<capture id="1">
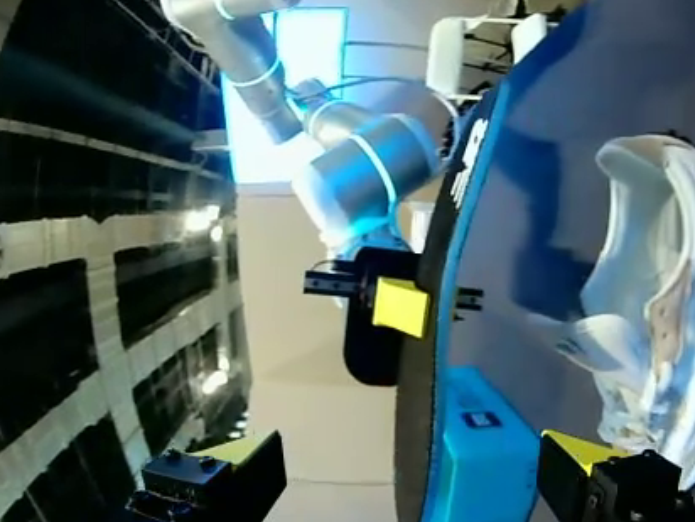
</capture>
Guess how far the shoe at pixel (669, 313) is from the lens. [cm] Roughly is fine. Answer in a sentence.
The distance between the lens and the shoe at pixel (669, 313) is 13 centimetres.

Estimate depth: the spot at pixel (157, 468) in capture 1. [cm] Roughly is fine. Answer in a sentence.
The z-distance from the camera to the spot at pixel (157, 468) in capture 1 is 7 centimetres.

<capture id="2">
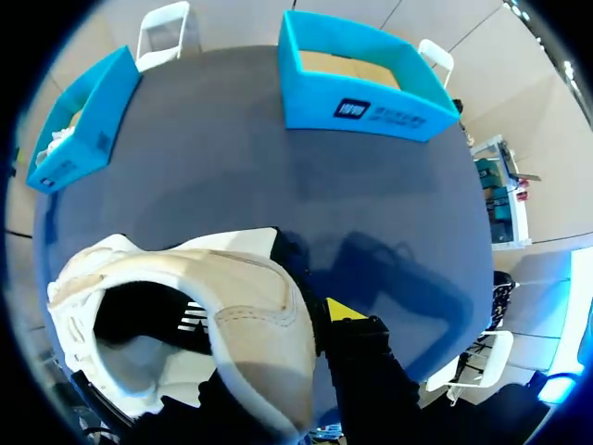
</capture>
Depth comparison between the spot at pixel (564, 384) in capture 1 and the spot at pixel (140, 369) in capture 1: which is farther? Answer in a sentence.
Given the spot at pixel (564, 384) in capture 1 and the spot at pixel (140, 369) in capture 1, the farther one from the lens is the spot at pixel (140, 369) in capture 1.

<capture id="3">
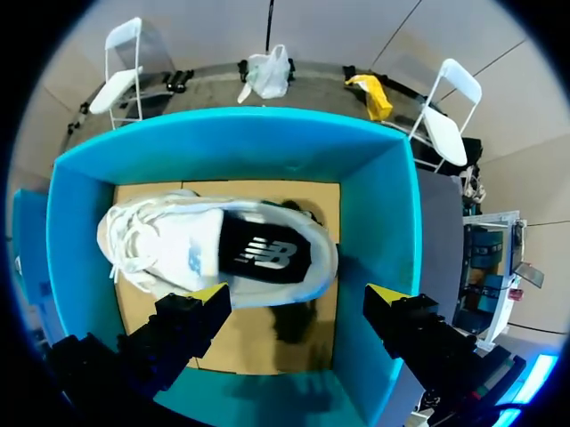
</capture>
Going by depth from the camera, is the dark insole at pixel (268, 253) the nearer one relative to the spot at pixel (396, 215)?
no

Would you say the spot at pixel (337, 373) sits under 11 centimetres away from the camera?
no

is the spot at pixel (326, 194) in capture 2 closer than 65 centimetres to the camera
yes

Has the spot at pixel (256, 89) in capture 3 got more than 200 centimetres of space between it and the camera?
no

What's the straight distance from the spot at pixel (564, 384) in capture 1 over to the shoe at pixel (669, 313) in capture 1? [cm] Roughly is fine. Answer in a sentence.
The actual distance between the spot at pixel (564, 384) in capture 1 and the shoe at pixel (669, 313) in capture 1 is close to 30 centimetres.

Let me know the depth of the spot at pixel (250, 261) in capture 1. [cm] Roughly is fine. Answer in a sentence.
From the lens, the spot at pixel (250, 261) in capture 1 is about 255 centimetres away.

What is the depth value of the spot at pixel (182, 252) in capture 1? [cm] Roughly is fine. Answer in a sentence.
The estimated depth of the spot at pixel (182, 252) in capture 1 from the camera is 556 centimetres.

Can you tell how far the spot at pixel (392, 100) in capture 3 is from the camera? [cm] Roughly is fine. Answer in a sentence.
The estimated depth of the spot at pixel (392, 100) in capture 3 from the camera is 126 centimetres.

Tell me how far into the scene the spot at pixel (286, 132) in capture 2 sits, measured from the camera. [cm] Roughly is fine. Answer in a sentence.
The distance between the camera and the spot at pixel (286, 132) in capture 2 comes out to 33 centimetres.

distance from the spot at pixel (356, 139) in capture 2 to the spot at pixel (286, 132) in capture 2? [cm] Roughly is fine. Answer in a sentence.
Between the spot at pixel (356, 139) in capture 2 and the spot at pixel (286, 132) in capture 2, the distance is 14 centimetres.

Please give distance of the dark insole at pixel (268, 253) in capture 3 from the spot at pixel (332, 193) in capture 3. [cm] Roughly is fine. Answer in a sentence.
The distance of the dark insole at pixel (268, 253) in capture 3 from the spot at pixel (332, 193) in capture 3 is about 12 centimetres.

